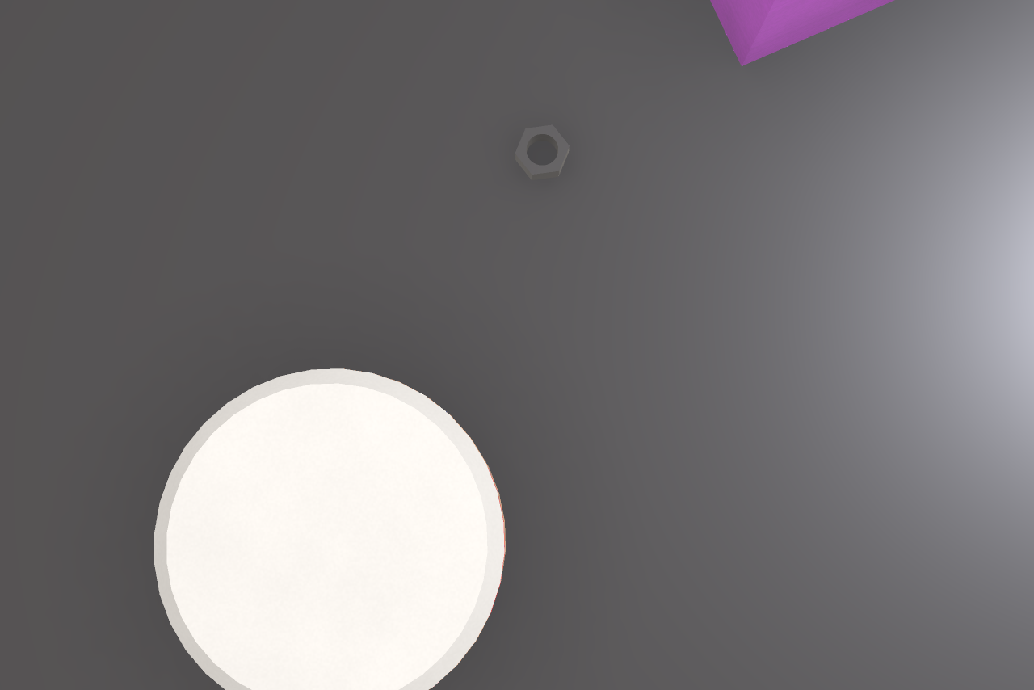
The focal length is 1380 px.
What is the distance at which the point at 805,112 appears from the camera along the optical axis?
0.379m

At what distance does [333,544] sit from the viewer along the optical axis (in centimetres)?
33.1

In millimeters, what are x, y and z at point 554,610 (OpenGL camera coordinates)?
(10, -70, -364)

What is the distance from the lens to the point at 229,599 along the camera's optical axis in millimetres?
329

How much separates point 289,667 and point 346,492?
0.043 metres

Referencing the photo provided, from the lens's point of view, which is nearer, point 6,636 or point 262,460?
point 262,460

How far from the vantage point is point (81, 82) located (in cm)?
38.1

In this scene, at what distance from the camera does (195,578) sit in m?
0.330

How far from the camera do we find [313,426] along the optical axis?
33.4 centimetres

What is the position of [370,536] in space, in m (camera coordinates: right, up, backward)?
(-0.035, -0.046, -0.331)

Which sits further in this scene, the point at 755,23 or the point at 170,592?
the point at 755,23

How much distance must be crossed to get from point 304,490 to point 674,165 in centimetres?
13.4

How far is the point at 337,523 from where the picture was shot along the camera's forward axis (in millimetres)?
331

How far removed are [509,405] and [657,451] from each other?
4.1cm

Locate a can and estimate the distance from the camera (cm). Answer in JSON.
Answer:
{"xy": [329, 537], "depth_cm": 33.1}

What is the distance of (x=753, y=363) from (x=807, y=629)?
71mm

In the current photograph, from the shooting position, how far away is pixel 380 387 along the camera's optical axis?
337 millimetres
